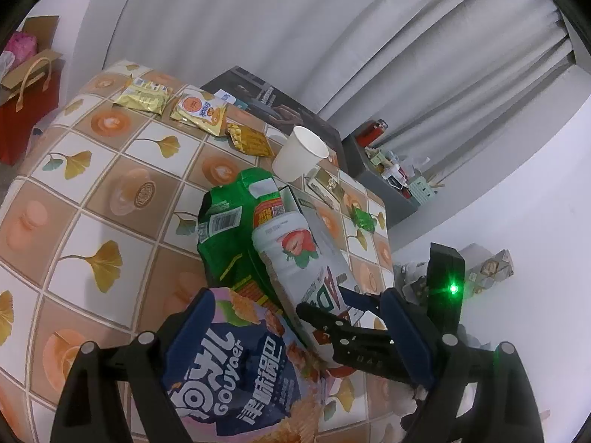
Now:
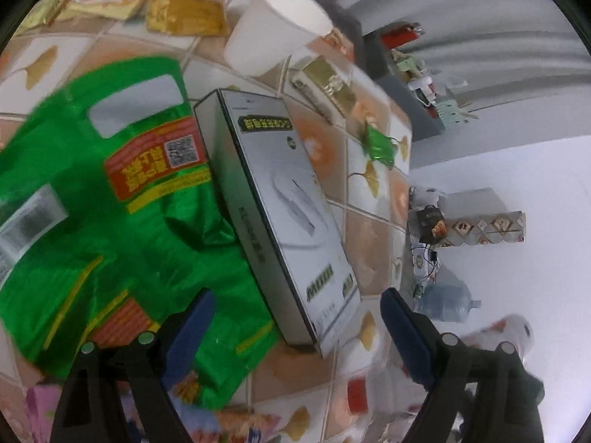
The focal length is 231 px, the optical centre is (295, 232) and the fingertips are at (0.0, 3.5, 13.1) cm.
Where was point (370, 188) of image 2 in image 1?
[361, 245]
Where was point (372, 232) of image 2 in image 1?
[368, 270]
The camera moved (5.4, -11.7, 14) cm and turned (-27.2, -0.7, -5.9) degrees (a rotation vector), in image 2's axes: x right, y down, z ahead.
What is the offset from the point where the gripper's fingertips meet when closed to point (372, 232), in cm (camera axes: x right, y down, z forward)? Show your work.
Match in image 1: (368, 270)
Lens distortion: small
With the camera's turn undone = (368, 270) rotated by (27.2, 0.7, 5.9) degrees = (375, 166)
Shift in y = 166 - 232 = -66 px
Pixels from centre = 166 - 232 = -66 px
Depth = (focal length * move down - pixels from centre * move ahead) / shift = (231 * (-11.7) - (-66) * 14) / (-66) = (-2702.7 - (-924)) / (-66) = -1778.7 / (-66) = 26.9 cm
Right of the camera ≈ 9.4 cm
Down from the camera ≈ 0.0 cm
Offset = (right, down, depth) - fingertips = (9.4, 0.0, 26.9) - (0.0, 3.5, 13.1) = (9.4, -3.5, 13.8) cm
Would closing now pinch that exact spot? no
